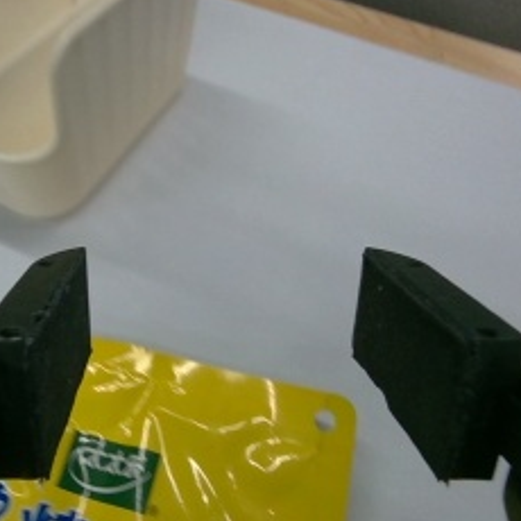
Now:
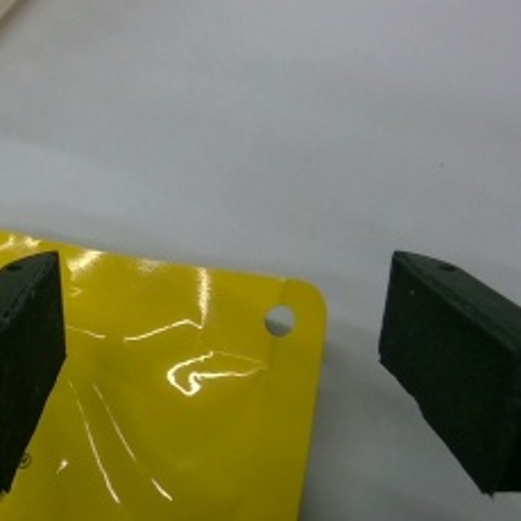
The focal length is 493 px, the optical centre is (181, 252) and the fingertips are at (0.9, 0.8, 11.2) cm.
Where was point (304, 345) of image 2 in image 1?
[342, 440]
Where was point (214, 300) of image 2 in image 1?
[278, 402]
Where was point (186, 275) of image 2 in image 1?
[258, 383]
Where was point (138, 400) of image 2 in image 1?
[234, 474]
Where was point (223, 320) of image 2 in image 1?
[285, 417]
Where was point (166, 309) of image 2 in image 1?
[246, 407]
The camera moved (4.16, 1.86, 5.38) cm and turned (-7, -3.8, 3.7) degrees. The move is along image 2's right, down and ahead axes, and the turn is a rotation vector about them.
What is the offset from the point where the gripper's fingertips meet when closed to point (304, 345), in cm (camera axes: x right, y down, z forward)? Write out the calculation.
Same point in image 1: (342, 440)
Lens distortion: small
Without the rotation = (342, 440) rotated by (7, 3.8, -3.7) degrees = (382, 366)
Parallax in x = 382 - 304 = 78 px
Pixels from centre = 382 - 181 = 201 px
Depth = (focal length * move right - pixels from centre * move ahead) / parallax = (493 * 4.16 - 201 * 5.38) / 78 = (2050.88 - 1081.38) / 78 = 969.5 / 78 = 12.4 cm
Right of the camera = (x - centre x) * depth / focal length = (304 - 181) * 12.4 / 493 = 3.1 cm
Down from the camera = (y - centre y) * depth / focal length = (345 - 252) * 12.4 / 493 = 2.3 cm
From the fingertips = (right, down, depth) - fingertips = (3.1, 2.3, 12.4) - (0.9, 0.8, 11.2) = (2.2, 1.5, 1.2) cm
Between the fingers? maybe
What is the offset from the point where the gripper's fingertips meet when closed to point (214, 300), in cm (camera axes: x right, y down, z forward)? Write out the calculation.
Same point in image 1: (278, 402)
Lens distortion: small
Without the rotation = (278, 402) rotated by (7, 3.8, -3.7) degrees = (317, 333)
Parallax in x = 317 - 214 = 103 px
Pixels from centre = 317 - 181 = 136 px
Depth = (focal length * move right - pixels from centre * move ahead) / parallax = (493 * 4.16 - 136 * 5.38) / 103 = (2050.88 - 731.68) / 103 = 1319.2 / 103 = 12.8 cm
Right of the camera = (x - centre x) * depth / focal length = (214 - 181) * 12.8 / 493 = 0.9 cm
Down from the camera = (y - centre y) * depth / focal length = (300 - 252) * 12.8 / 493 = 1.2 cm
From the fingertips = (right, down, depth) - fingertips = (0.9, 1.2, 12.8) - (0.9, 0.8, 11.2) = (0.0, 0.4, 1.6) cm
Between the fingers? maybe
